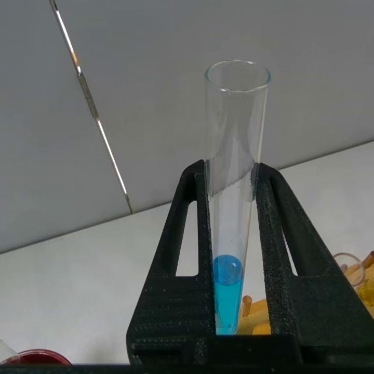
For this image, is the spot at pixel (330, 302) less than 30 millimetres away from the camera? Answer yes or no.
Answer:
No
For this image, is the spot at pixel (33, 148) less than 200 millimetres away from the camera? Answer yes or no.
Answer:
No
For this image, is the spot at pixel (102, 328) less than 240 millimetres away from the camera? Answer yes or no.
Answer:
No
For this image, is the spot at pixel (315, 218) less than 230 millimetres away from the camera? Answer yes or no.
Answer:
No
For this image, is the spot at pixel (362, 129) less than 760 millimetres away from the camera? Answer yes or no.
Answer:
Yes
